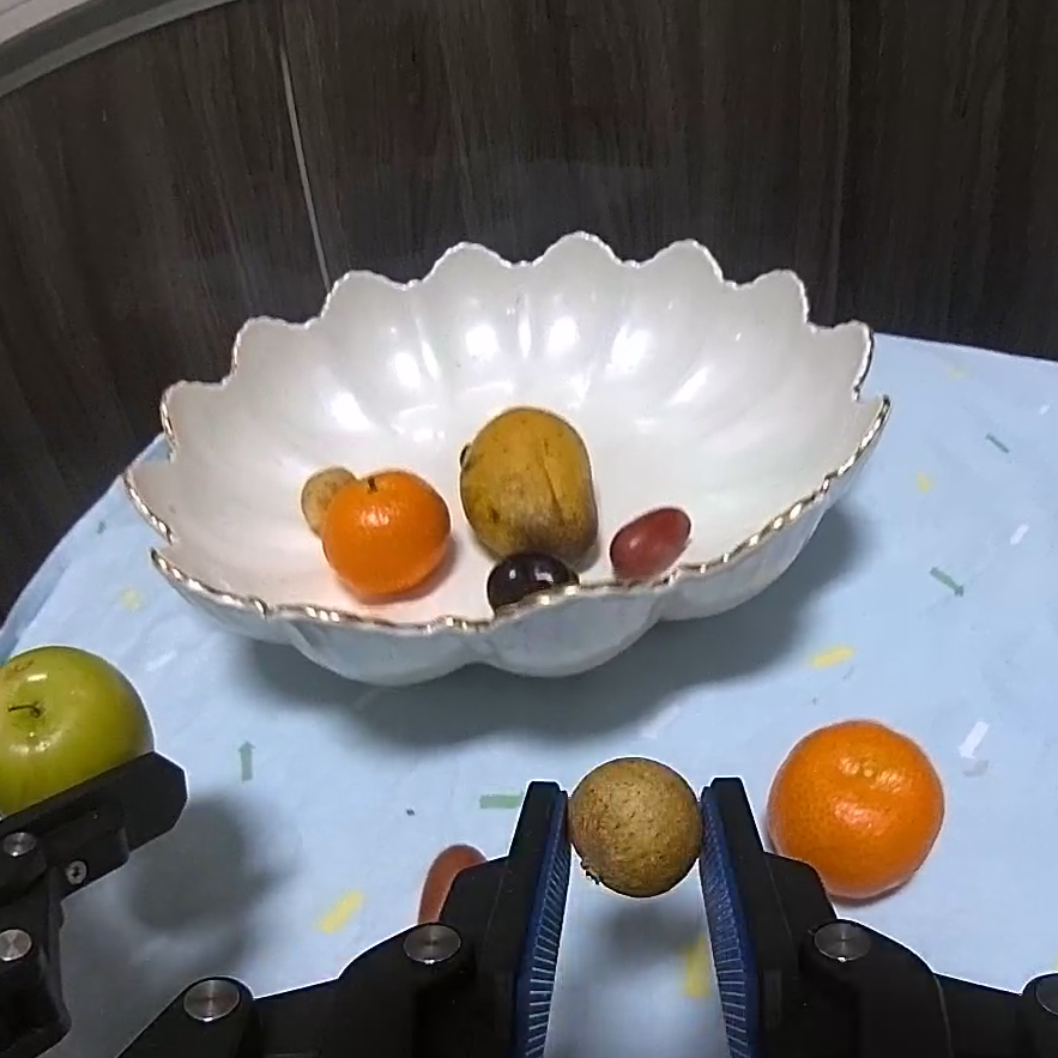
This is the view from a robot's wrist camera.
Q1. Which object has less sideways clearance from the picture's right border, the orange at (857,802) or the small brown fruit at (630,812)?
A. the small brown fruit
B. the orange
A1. B.

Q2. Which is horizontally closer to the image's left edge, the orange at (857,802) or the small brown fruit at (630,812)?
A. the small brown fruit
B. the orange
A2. A.

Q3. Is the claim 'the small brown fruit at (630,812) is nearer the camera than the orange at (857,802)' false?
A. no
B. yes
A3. A.

